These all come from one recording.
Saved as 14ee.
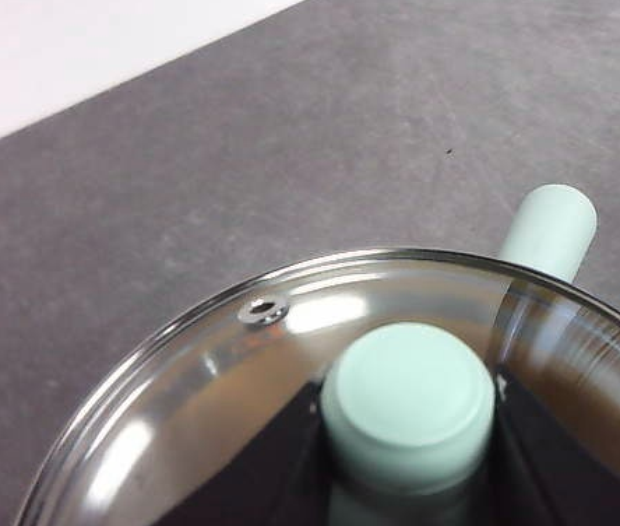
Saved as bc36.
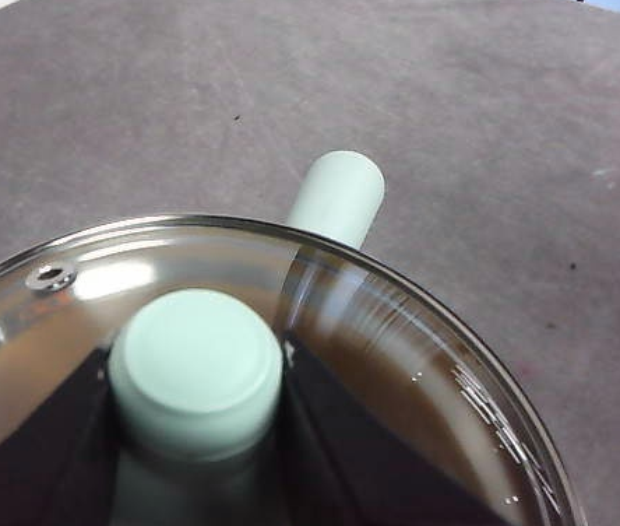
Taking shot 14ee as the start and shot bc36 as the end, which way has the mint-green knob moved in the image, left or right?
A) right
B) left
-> B) left
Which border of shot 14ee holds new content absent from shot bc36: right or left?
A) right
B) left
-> B) left
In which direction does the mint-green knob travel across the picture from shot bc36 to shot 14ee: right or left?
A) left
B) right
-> B) right
